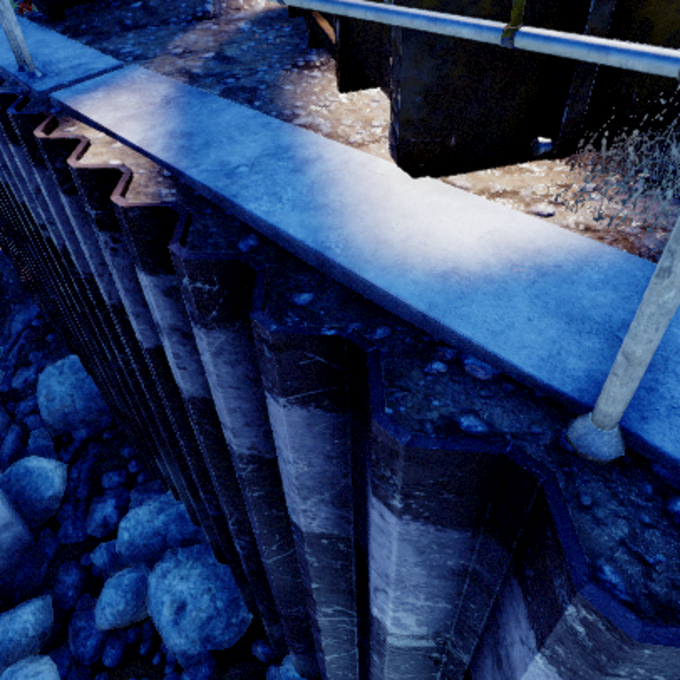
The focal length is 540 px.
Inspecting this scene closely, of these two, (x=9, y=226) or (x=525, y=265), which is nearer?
(x=525, y=265)

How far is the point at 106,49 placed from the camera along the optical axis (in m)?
3.63

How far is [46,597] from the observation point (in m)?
7.22

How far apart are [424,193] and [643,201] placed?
2.43 feet

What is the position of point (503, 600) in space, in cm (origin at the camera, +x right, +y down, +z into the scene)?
(42, 69, 159)

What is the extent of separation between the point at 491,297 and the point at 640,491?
0.59 metres

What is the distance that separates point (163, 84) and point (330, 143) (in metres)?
1.36

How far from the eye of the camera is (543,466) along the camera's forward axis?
1245mm

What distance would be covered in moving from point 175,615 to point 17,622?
2422 millimetres

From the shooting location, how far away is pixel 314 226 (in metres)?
1.86

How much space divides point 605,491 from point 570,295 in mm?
568

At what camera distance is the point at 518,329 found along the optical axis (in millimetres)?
1503

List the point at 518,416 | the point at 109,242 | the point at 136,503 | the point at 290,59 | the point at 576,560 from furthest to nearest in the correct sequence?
the point at 136,503 > the point at 290,59 > the point at 109,242 > the point at 518,416 > the point at 576,560

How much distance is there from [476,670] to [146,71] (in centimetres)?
345

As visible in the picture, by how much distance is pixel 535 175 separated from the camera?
7.12 ft

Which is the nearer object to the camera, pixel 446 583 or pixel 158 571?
pixel 446 583

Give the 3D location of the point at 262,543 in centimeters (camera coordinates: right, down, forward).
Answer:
(-51, 124, 343)

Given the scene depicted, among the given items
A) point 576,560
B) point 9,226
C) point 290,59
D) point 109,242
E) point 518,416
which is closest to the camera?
point 576,560

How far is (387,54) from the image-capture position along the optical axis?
6.72ft

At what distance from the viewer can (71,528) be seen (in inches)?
301

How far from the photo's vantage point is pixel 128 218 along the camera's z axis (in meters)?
2.08

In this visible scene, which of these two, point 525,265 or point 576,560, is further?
point 525,265

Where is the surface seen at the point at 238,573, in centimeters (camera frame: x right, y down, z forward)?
(-107, 236, 566)
